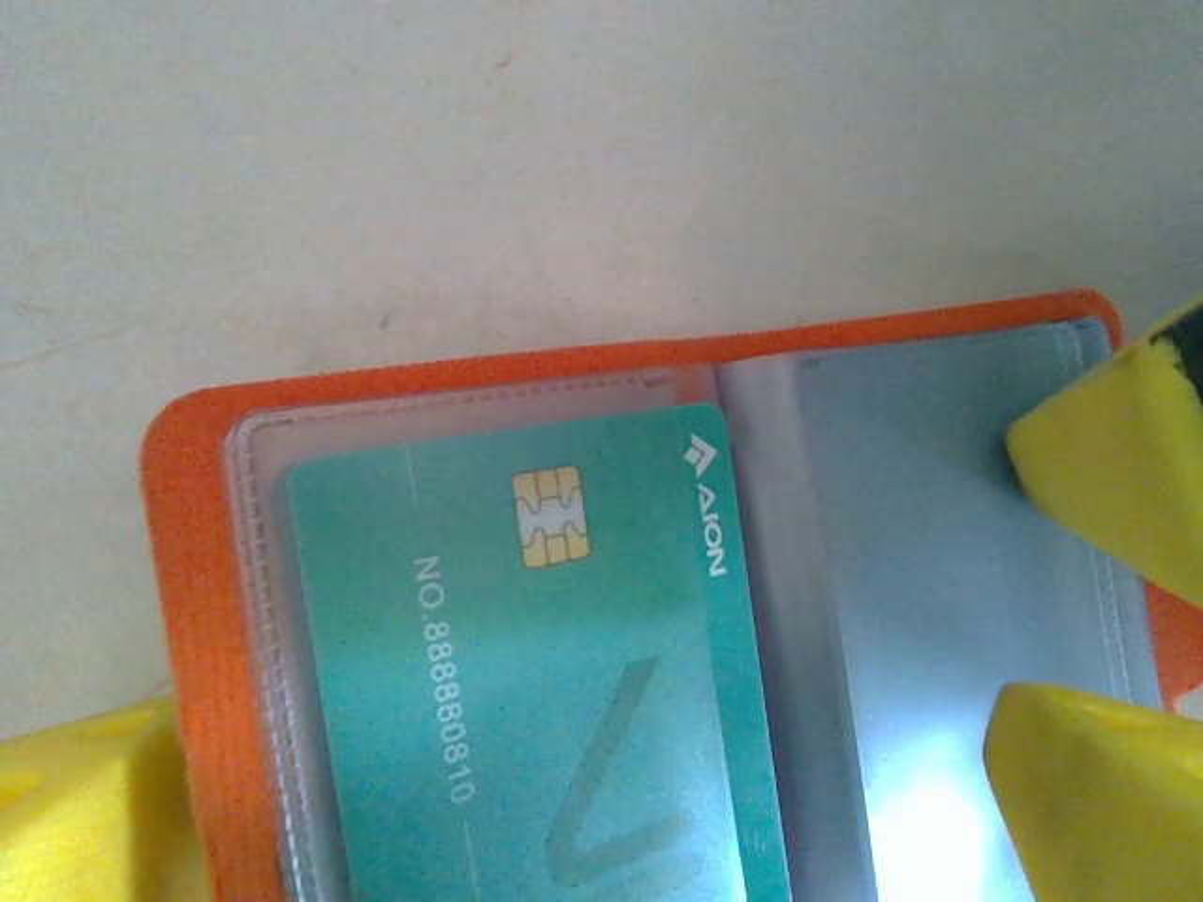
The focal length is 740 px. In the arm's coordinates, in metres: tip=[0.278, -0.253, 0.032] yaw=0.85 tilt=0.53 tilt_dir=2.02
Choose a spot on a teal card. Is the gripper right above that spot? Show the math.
Teal card: at (564, 696)
Going straight down, the gripper lands at: (614, 724)
Error right in the picture: about -0.008 m
Error up in the picture: about 0.006 m
Picture right, in the arm's axes = (cos(yaw), sin(yaw)) = (cos(0.85), sin(0.85)) = (0.660, 0.751)
Picture up, in the arm's axes = (-sin(yaw), cos(yaw)) = (-0.751, 0.660)
Move = error right * picture right + error up * picture up = -0.008 * (0.660, 0.751) + 0.006 * (-0.751, 0.660) = (-0.010, -0.002) m
Goal = tip + move = (0.278, -0.253) + (-0.010, -0.002) = (0.268, -0.255) m
Length of the move = sqrt((-0.010)^2 + (-0.002)^2) = 0.010 m
Lined up (within 0.02 m)? 0.010 < 0.02, so yes
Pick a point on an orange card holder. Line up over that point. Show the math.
Orange card holder: at (188, 562)
Going straight down, the gripper lands at: (614, 724)
Error right in the picture: about -0.046 m
Error up in the picture: about 0.024 m
Picture right, in the arm's axes = (cos(yaw), sin(yaw)) = (cos(0.85), sin(0.85)) = (0.660, 0.751)
Picture up, in the arm's axes = (-sin(yaw), cos(yaw)) = (-0.751, 0.660)
Move = error right * picture right + error up * picture up = -0.046 * (0.660, 0.751) + 0.024 * (-0.751, 0.660) = (-0.048, -0.019) m
Goal = tip + move = (0.278, -0.253) + (-0.048, -0.019) = (0.230, -0.272) m
Length of the move = sqrt((-0.048)^2 + (-0.019)^2) = 0.052 m
Lined up to begin with (within 0.02 m)? 0.052 >= 0.02, so no
